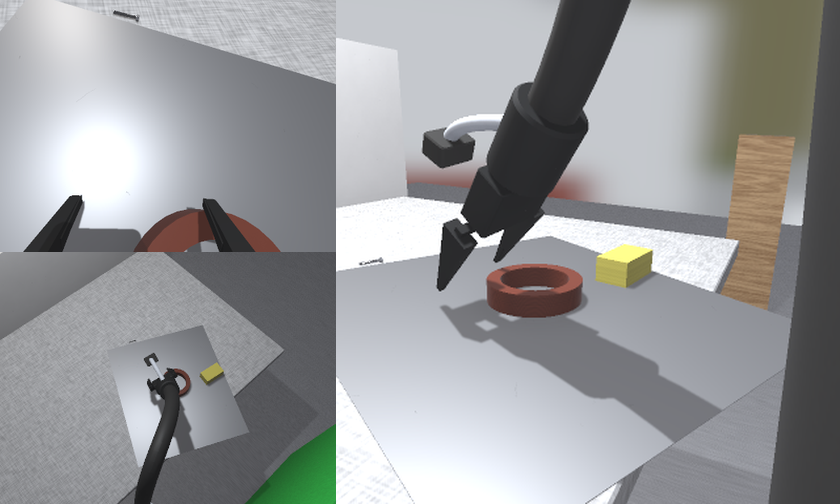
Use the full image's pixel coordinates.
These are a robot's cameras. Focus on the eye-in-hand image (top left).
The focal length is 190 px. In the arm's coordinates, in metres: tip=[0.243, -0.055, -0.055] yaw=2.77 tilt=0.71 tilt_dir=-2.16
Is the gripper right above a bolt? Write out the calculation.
Bolt: pixel (127, 14)
Spot straight below the gripper: (136, 200)
Error right in the image ≈ -0.017 m
Error up in the image ≈ 0.184 m
Image right, in the arm's axes = (cos(yaw), sin(yaw)) = (cos(2.77), sin(2.77)) = (-0.932, 0.363)
Image up, in the arm's axes = (-sin(yaw), cos(yaw)) = (-0.363, -0.932)
Move = error right × image right + error up × image up = -0.017 × (-0.932, 0.363) + 0.184 × (-0.363, -0.932) = (-0.051, -0.178) m
New position = tip + move = (0.243, -0.055) + (-0.051, -0.178) = (0.192, -0.233) m
Length of the move = √((-0.051)² + (-0.178)²) = 0.185 m
Lined up (within 0.02 m)? 0.185 ≥ 0.02, so no
